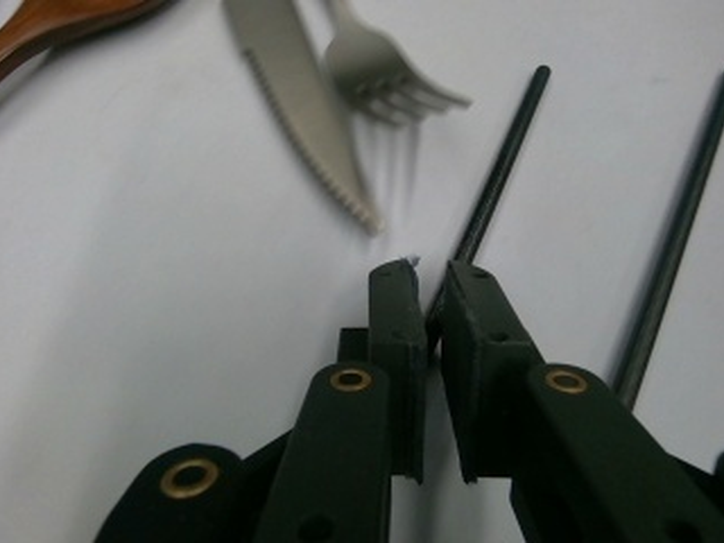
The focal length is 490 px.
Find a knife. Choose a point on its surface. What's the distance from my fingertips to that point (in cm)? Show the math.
Where the fingertips would meet: pixel (426, 304), depth ≈ 11.4 cm
Knife: pixel (290, 75), depth ≈ 14.1 cm
Forward = object depth - fingertip depth = 14.1 - 11.4 = 2.7 cm
Right of the fingertips ≈ -3.7 cm
Down from the fingertips ≈ -6.4 cm
Straight-line distance = √(forward² + right² + down²) = √(2.7² + (-3.7)² + (-6.4)²) = 7.9 cm
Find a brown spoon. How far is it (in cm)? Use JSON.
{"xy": [46, 23], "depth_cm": 13.6}
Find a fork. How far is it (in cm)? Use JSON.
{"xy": [385, 89], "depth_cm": 14.0}
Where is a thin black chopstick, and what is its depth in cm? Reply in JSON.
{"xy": [639, 345], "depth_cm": 11.7}
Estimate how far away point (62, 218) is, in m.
0.129
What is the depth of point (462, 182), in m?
0.134
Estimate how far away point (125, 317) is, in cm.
12.0
